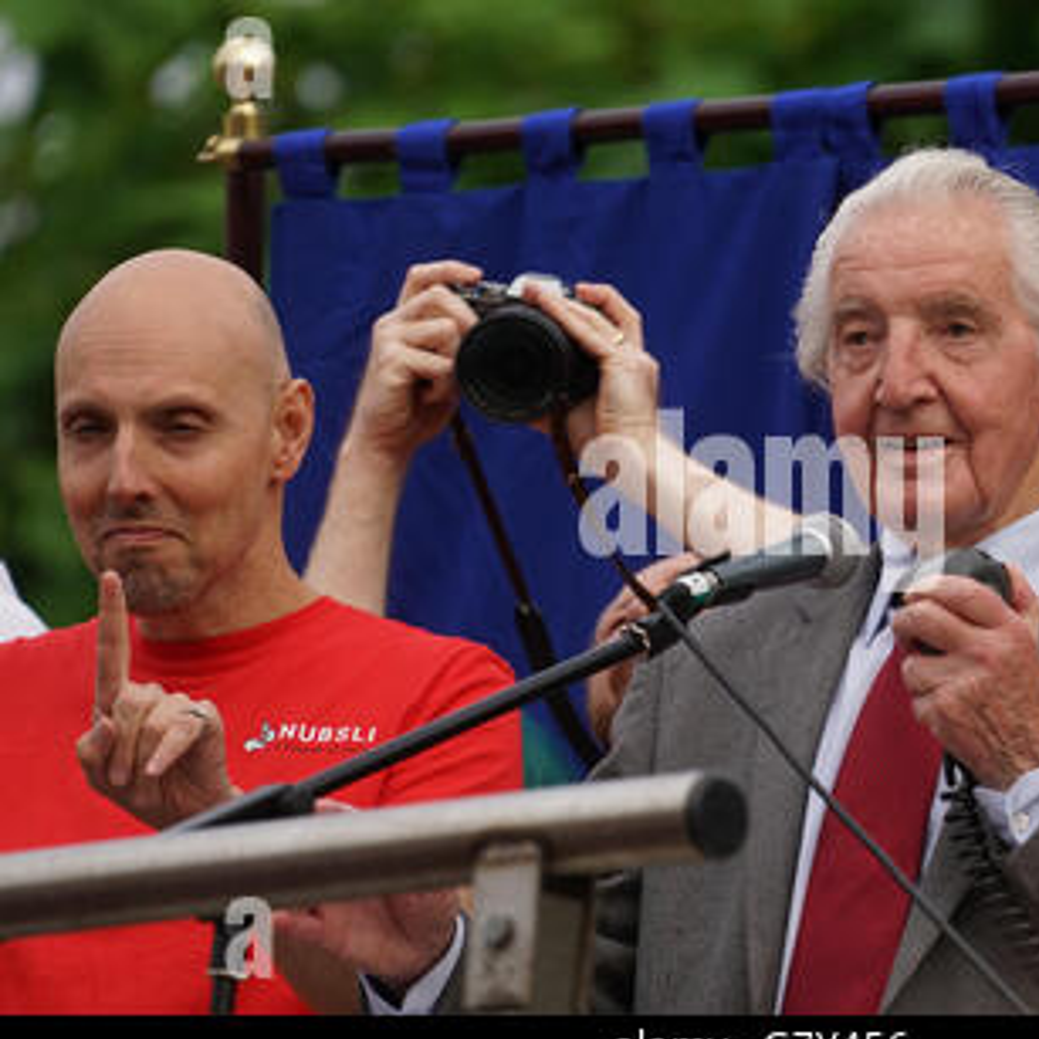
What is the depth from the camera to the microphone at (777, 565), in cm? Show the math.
Edge pixels: (673, 614), (856, 535)
True span across the view ≈ 19.5 cm
Span in pixels = √((856 − 673)² + (614 − 535)²) = 199 px
Focal length ≈ 5900 px
Distance from the camera = focal length × true span ÷ span in pixels = 5900 × 19.5 ÷ 199 = 578.1 cm
